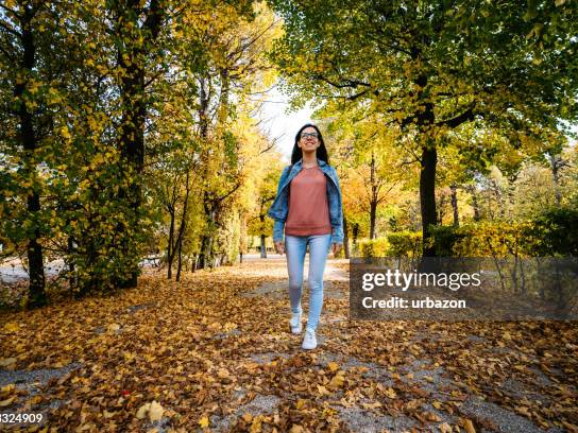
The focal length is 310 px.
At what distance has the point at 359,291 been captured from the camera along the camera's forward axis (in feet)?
20.3

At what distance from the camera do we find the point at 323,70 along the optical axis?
8.78 metres

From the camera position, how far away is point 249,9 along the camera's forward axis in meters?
7.04

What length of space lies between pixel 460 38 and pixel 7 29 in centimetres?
797

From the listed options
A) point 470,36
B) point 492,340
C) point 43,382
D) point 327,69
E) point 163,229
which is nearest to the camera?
point 43,382

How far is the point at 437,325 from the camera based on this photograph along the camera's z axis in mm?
4470

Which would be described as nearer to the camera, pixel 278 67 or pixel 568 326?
pixel 568 326

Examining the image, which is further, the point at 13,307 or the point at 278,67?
the point at 278,67

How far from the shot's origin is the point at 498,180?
2992 centimetres

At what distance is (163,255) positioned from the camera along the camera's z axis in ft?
45.7

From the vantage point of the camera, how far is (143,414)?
7.21 ft

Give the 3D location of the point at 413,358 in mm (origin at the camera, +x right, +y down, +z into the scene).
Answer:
(1321, 1502, 3239)

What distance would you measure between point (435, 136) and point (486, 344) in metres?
5.34

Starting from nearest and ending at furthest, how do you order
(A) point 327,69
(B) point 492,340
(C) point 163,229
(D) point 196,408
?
(D) point 196,408 < (B) point 492,340 < (A) point 327,69 < (C) point 163,229

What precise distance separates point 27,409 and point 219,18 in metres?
7.94

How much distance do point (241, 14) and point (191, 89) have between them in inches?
86.8

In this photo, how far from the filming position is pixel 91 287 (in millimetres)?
6795

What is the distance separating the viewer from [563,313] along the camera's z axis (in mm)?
4399

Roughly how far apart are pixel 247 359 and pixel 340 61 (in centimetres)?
797

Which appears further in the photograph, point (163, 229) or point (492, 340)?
point (163, 229)

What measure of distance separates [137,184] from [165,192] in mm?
2922

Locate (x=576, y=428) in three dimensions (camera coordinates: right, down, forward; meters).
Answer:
(1.89, 1.39, 2.00)

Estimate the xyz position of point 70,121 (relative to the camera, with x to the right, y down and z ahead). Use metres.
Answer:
(-3.68, -1.60, 5.20)
